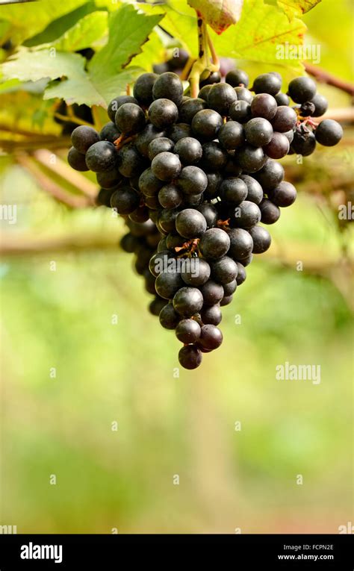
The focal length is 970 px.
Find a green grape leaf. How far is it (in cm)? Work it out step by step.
Position in the image: (92, 88)
Edge pixels: (43, 96), (140, 72)
Span in pixels = √((140 − 43)² + (96 − 72)²) = 100 px
True span ≈ 6.1 cm
Depth = focal length × true span / span in pixels = 970 × 6.1 / 100 = 59.2 cm
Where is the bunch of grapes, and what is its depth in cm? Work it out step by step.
Position in the image: (200, 186)
Edge pixels: (180, 363), (236, 69)
Span in pixels = √((236 − 180)² + (363 − 69)²) = 299 px
True span ≈ 15.9 cm
Depth = focal length × true span / span in pixels = 970 × 15.9 / 299 = 51.6 cm
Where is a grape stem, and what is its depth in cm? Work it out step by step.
Position in the image: (202, 57)
Edge pixels: (196, 96), (199, 13)
Span in pixels = √((199 − 196)² + (96 − 13)²) = 83 px
True span ≈ 4.8 cm
Depth = focal length × true span / span in pixels = 970 × 4.8 / 83 = 56.1 cm
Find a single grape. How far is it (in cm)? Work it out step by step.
Position in the image: (168, 88)
Edge pixels: (156, 79), (182, 98)
Span in pixels = √((182 − 156)² + (98 − 79)²) = 32 px
True span ≈ 1.7 cm
Depth = focal length × true span / span in pixels = 970 × 1.7 / 32 = 51.5 cm
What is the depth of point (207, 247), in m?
0.50
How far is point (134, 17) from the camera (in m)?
0.60
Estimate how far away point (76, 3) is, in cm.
66.7
